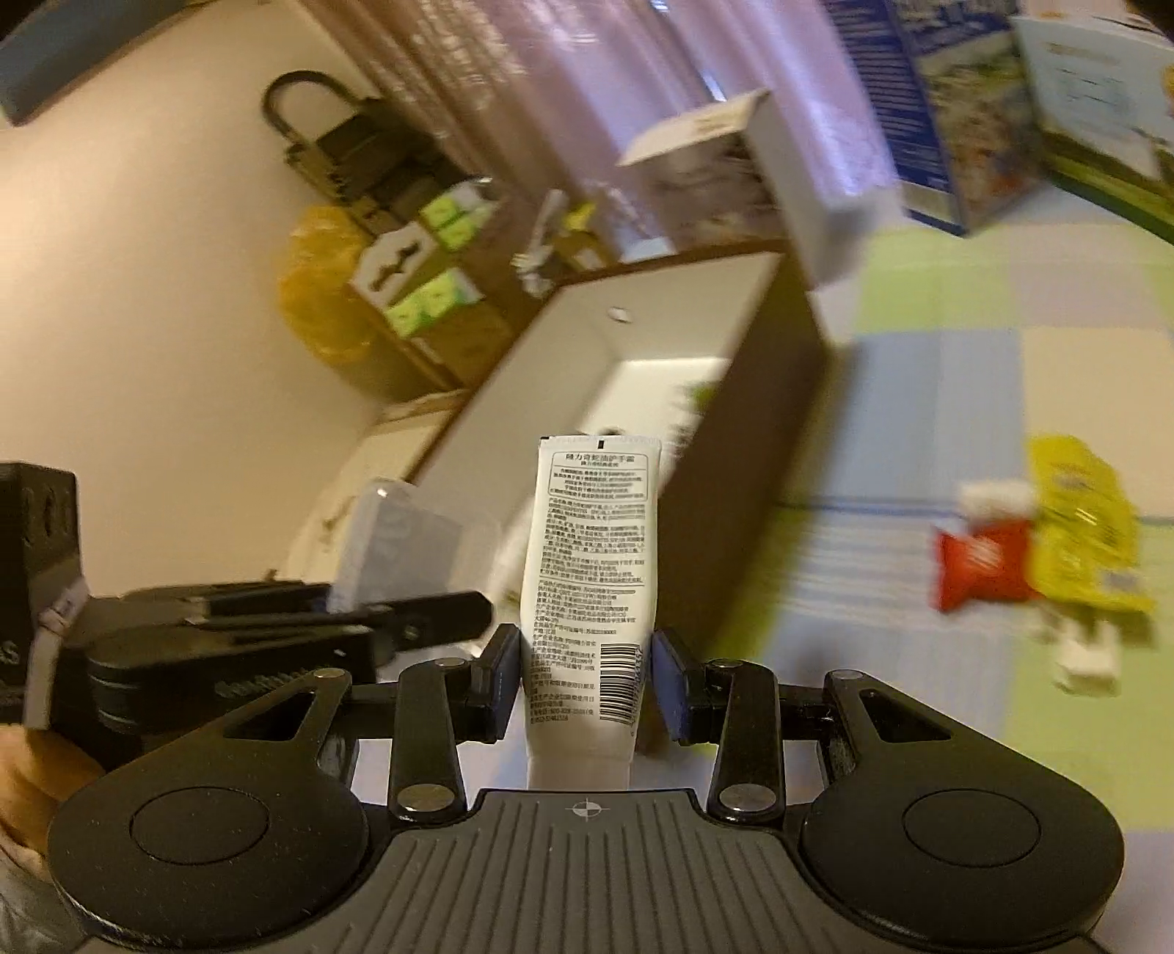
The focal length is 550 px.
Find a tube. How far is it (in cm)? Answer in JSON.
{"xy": [588, 584], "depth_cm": 14.7}
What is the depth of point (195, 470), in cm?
131.1
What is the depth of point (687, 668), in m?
0.103
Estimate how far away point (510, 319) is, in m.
1.208
